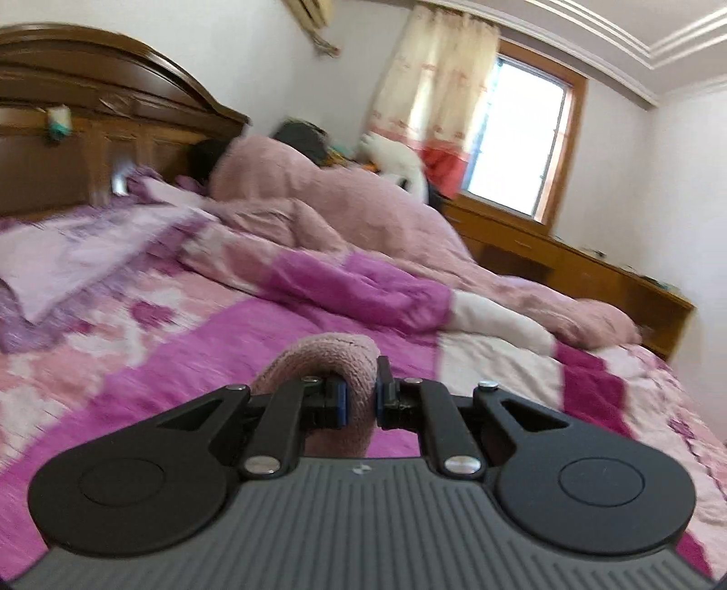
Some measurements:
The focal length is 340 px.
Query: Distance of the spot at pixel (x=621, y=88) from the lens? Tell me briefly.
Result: 2.05 meters.
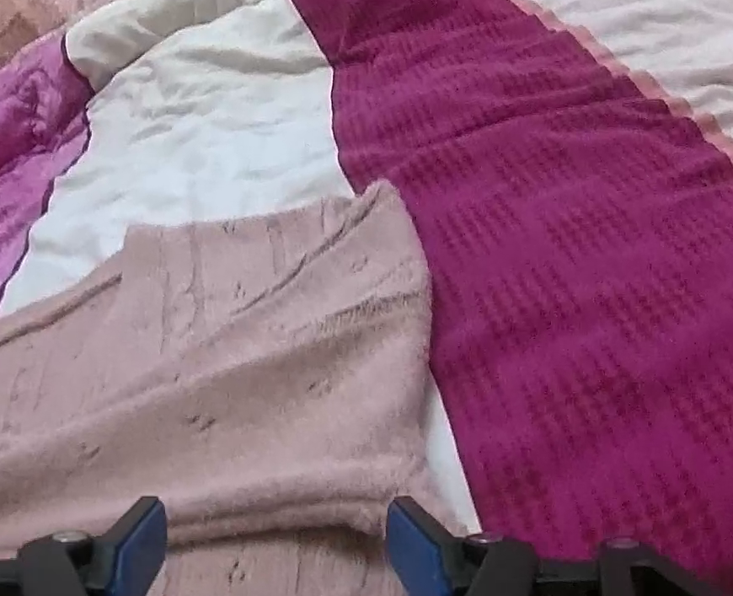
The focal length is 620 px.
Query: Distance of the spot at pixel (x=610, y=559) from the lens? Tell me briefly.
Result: 0.08 meters.
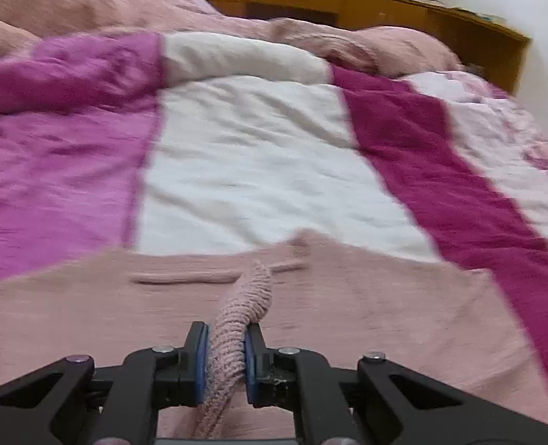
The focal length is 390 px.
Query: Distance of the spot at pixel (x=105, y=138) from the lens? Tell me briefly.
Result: 0.47 meters.
